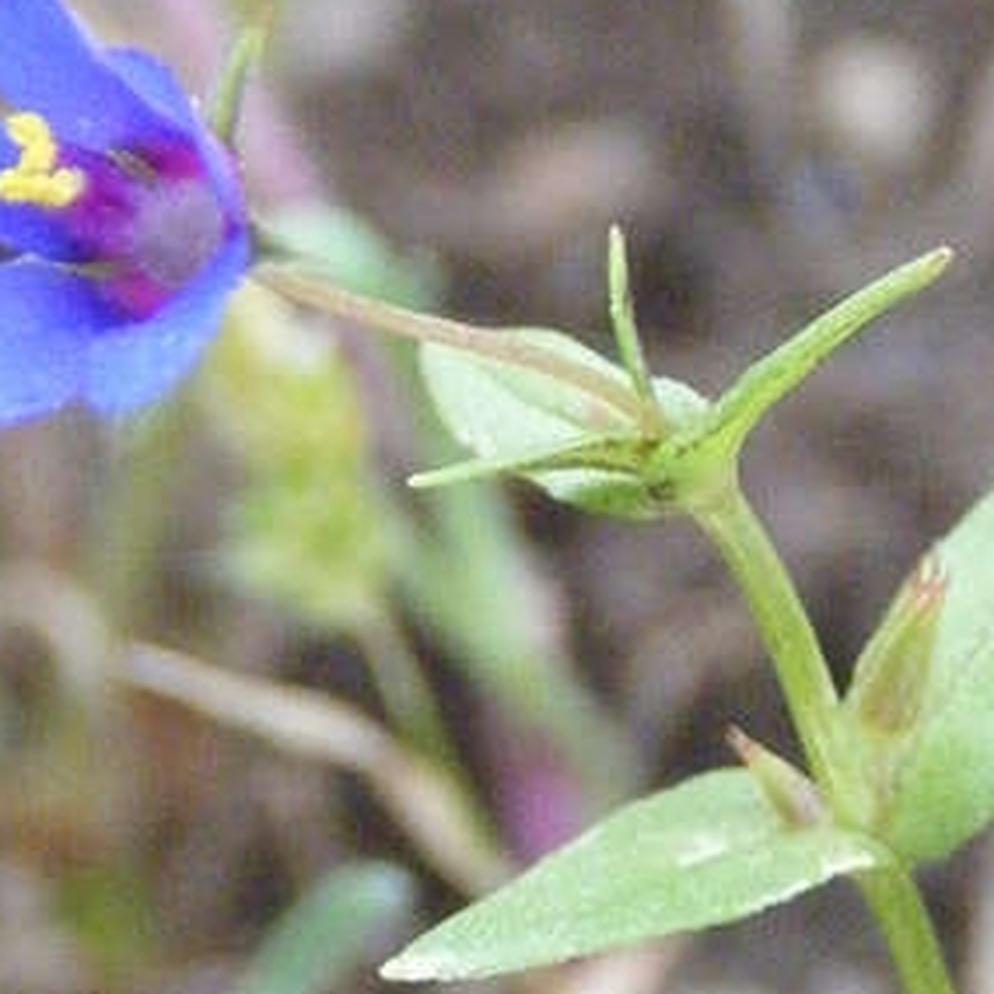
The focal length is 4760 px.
What's the distance to the blue flower from the camera position in cm?
13.3 centimeters
distance from camera to the blue petal at (1, 341) in cm?
12.8 centimeters
Estimate the distance between the camera and the plant stem at (908, 936). Give it in cm.
13.5 centimeters
The small green leaflet at (642, 883) — depth in cm?
13.1 centimeters
How far is the small green leaflet at (642, 883) to the blue flower at (68, 225) in cm?
2.4 centimeters
Tell me the distance from the viewpoint to the spot at pixel (75, 110). Give it in cm.
13.2 centimeters
Can you estimate how far the plant stem at (908, 936) is from the spot at pixel (12, 29) in cm?
3.5 centimeters
How far is the spot at pixel (869, 792) from me, looking through this camera in cm?
13.6 centimeters
